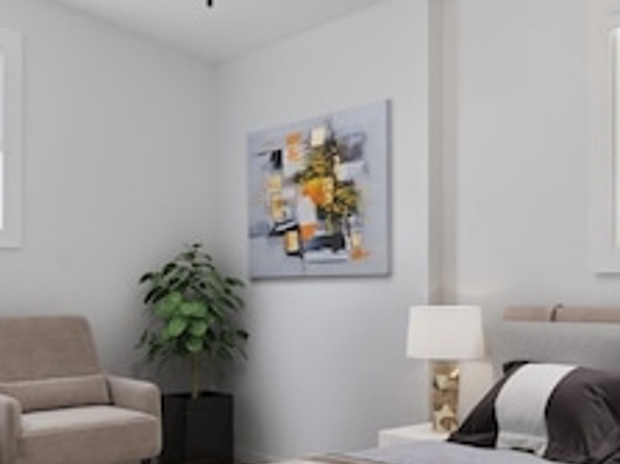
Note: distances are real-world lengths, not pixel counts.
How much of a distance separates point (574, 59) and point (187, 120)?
9.68ft

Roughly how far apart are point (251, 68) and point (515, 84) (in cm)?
220

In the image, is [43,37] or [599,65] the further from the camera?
[43,37]

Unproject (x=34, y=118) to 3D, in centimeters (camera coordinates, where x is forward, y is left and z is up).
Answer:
(538, 160, 66)

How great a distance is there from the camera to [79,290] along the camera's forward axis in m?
5.48

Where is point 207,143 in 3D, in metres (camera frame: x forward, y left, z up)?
(6.05, 0.68, 0.59)

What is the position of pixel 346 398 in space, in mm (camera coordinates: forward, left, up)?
(4816, -218, -959)

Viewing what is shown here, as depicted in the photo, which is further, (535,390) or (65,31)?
(65,31)

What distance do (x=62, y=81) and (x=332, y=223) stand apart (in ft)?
6.25

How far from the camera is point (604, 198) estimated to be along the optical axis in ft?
11.9

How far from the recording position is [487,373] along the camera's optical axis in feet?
13.4

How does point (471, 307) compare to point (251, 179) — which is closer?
point (471, 307)

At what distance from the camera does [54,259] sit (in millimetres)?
5388

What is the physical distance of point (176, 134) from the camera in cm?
593

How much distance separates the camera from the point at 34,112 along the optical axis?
5.38 meters

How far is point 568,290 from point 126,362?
10.1ft

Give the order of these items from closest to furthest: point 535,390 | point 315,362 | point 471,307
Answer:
point 535,390
point 471,307
point 315,362

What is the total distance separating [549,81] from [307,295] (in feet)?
6.55

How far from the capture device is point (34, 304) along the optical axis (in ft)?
17.4

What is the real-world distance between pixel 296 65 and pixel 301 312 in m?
1.51

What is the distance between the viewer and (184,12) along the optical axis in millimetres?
5322

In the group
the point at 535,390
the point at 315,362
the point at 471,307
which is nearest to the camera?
the point at 535,390

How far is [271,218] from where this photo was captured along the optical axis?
5.46 metres
